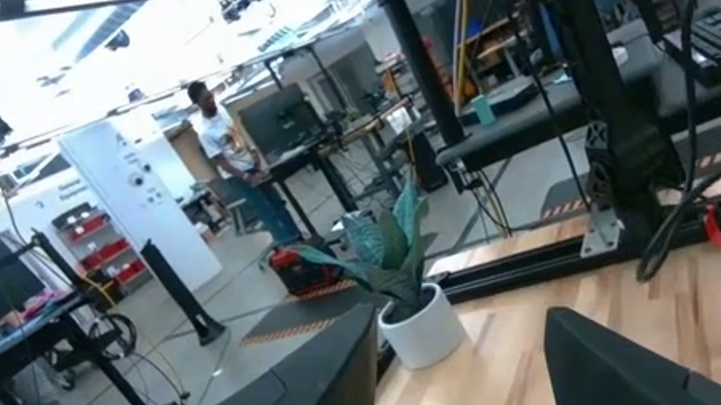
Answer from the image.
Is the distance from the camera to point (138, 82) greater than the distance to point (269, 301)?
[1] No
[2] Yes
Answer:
2
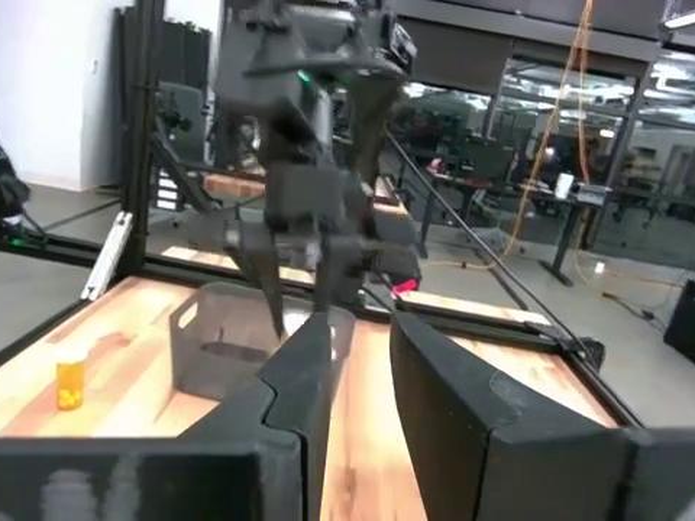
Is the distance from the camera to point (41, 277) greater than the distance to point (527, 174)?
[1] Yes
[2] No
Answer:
2
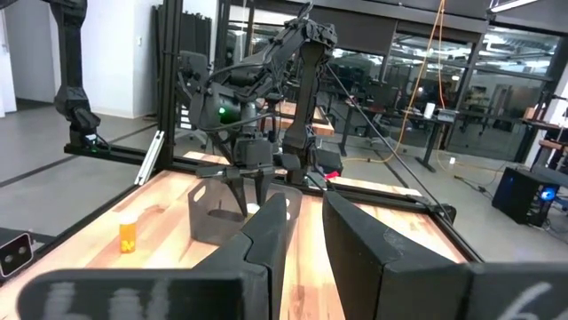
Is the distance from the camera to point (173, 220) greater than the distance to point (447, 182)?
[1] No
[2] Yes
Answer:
1
